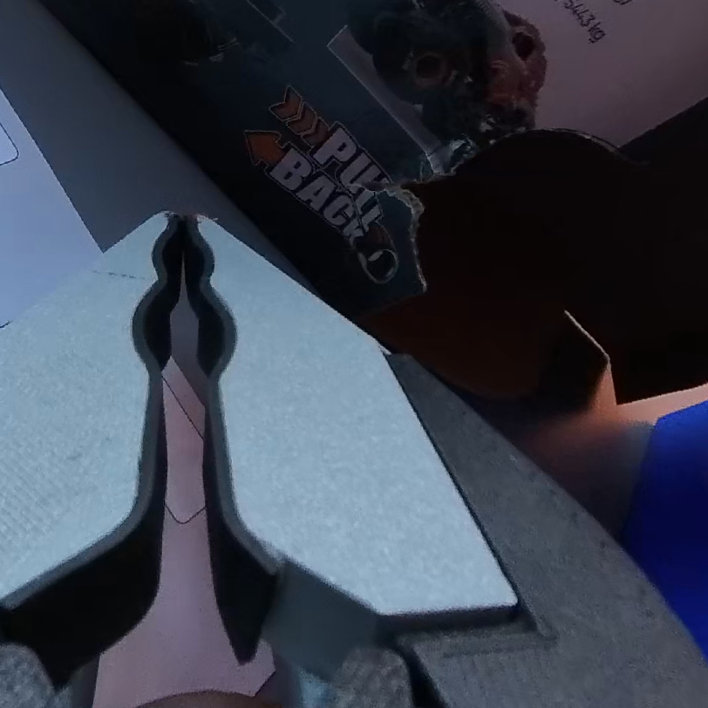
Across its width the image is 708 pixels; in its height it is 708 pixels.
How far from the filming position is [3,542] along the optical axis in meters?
0.066

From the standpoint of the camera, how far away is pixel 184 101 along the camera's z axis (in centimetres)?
17.9

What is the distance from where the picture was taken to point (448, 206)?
21.7cm

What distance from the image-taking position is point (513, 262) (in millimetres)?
243

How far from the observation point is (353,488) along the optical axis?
80 mm

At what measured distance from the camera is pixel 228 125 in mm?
178

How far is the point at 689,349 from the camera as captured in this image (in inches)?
10.35

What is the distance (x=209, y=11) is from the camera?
158mm

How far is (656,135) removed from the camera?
14.3 centimetres
